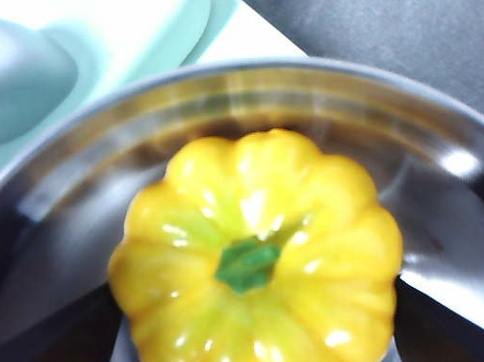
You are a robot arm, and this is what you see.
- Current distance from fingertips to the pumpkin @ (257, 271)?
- 18 mm.
